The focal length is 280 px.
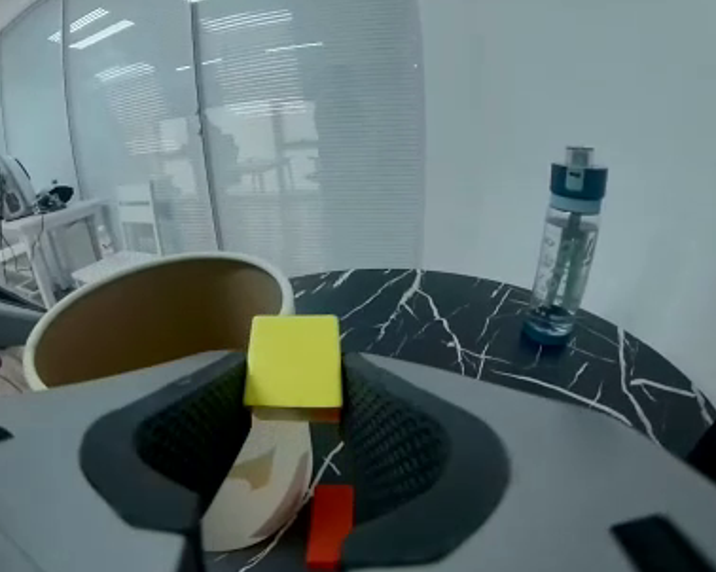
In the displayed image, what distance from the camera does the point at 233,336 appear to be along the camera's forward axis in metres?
0.256

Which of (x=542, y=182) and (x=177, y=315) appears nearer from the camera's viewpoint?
(x=177, y=315)

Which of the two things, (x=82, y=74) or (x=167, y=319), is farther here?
(x=82, y=74)

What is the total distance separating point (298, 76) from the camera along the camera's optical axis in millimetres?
1023

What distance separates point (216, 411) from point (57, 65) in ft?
8.034

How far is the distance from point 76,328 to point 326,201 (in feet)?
4.105

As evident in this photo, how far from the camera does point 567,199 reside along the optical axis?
30.6 centimetres

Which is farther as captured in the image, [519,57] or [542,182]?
[542,182]

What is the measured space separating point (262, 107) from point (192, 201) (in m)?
0.656

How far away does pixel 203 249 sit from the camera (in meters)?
1.471

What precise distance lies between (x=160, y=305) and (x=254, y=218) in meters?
1.257

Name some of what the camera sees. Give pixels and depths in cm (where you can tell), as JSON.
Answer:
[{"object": "red block", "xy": [328, 525]}, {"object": "yellow block", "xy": [292, 362], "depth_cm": 10.4}]

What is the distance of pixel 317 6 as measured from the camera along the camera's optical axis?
859 millimetres

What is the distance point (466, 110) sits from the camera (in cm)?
104.0

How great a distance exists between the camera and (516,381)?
13.81 inches

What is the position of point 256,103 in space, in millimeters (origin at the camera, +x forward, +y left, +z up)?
(1080, 455, 840)

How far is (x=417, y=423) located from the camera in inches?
3.04

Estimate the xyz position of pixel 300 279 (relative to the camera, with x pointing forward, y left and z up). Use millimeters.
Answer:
(579, 117, 11)
